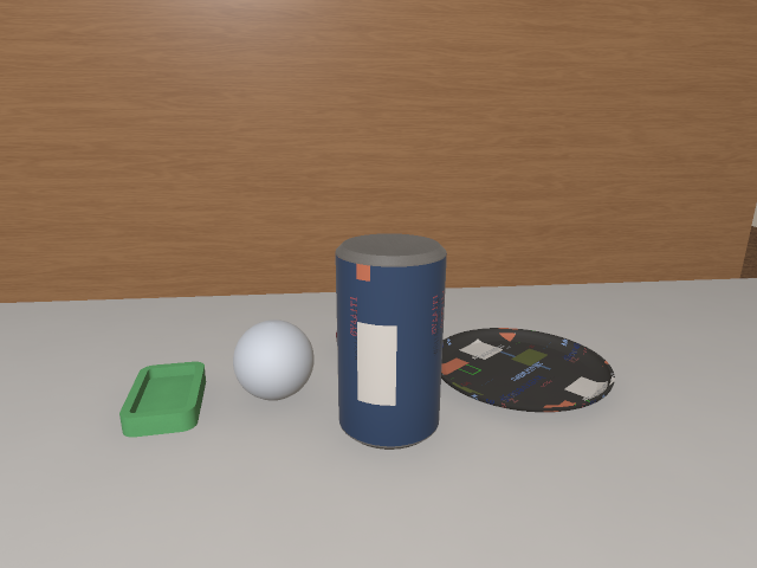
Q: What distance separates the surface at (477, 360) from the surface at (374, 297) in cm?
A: 17.6
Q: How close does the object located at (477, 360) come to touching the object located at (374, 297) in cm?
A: 2.4
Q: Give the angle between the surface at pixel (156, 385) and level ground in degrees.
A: 0
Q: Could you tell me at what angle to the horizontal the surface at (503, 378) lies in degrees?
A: 0
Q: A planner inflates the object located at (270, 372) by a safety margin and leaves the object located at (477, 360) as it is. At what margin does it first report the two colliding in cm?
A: 9.3
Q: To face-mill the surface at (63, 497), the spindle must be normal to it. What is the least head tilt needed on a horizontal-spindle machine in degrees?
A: 90
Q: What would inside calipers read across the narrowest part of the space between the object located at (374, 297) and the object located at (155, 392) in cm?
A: 9.4
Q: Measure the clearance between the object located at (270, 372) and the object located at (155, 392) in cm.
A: 2.6
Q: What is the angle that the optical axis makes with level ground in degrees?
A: 18
